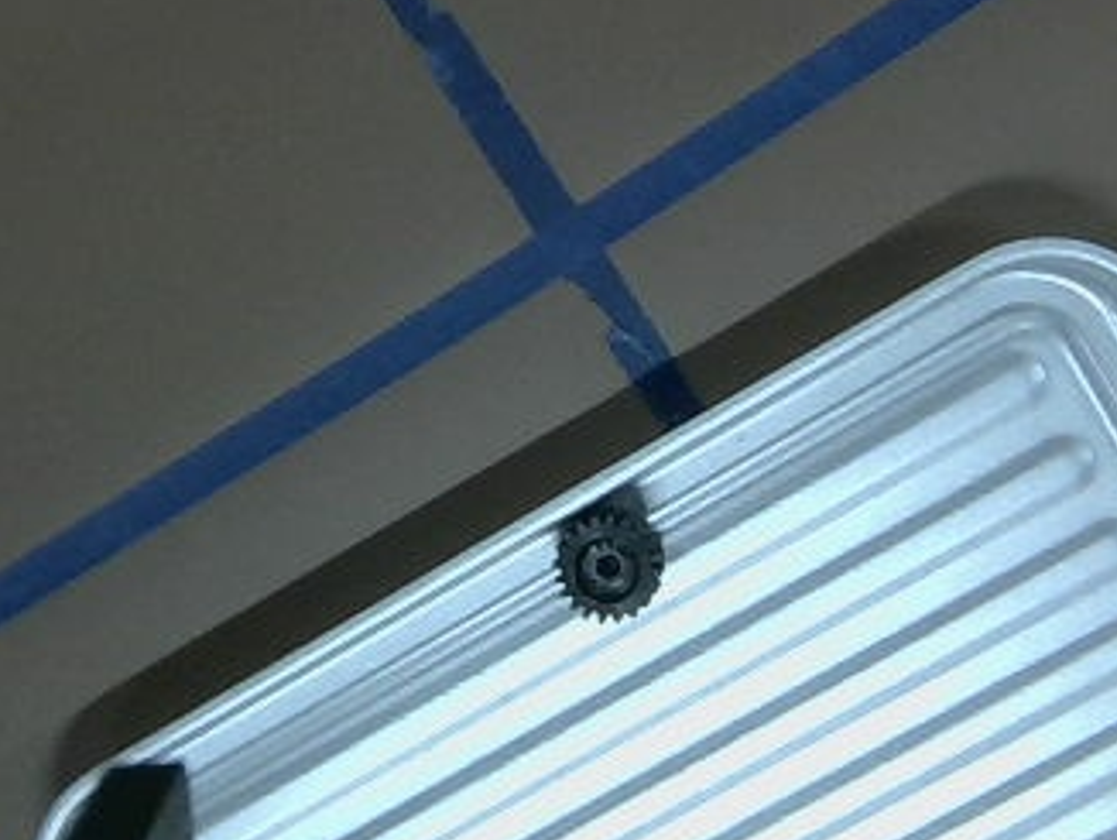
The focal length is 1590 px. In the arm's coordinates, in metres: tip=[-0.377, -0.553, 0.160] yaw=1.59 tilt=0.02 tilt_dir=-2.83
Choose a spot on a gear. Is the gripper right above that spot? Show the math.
Gear: pixel (604, 546)
Spot straight below the gripper: (614, 430)
Offset right in the picture ≈ -0.002 m
Offset up in the picture ≈ -0.022 m
Picture right, in the arm's axes = (cos(yaw), sin(yaw)) = (cos(1.59), sin(1.59)) = (-0.019, 1.000)
Picture up, in the arm's axes = (-sin(yaw), cos(yaw)) = (-1.000, -0.019)
Move = offset right * picture right + offset up * picture up = -0.002 * (-0.019, 1.000) + (-0.022) * (-1.000, -0.019) = (0.022, -0.002) m
Goal = tip + move = (-0.377, -0.553) + (0.022, -0.002) = (-0.355, -0.555) m
Distance to move = sqrt(0.022^2 + (-0.002)^2) = 0.022 m
Lined up (within 0.02 m)? 0.022 >= 0.02, so no
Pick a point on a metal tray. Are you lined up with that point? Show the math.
Metal tray: pixel (988, 546)
Spot straight below the gripper: (614, 430)
Offset right in the picture ≈ 0.076 m
Offset up in the picture ≈ -0.024 m
Picture right, in the arm's axes = (cos(yaw), sin(yaw)) = (cos(1.59), sin(1.59)) = (-0.019, 1.000)
Picture up, in the arm's axes = (-sin(yaw), cos(yaw)) = (-1.000, -0.019)
Move = offset right * picture right + offset up * picture up = 0.076 * (-0.019, 1.000) + (-0.024) * (-1.000, -0.019) = (0.023, 0.076) m
Goal = tip + move = (-0.377, -0.553) + (0.023, 0.076) = (-0.354, -0.477) m
Distance to move = sqrt(0.023^2 + 0.076^2) = 0.079 m
Lined up (within 0.02 m)? 0.079 >= 0.02, so no
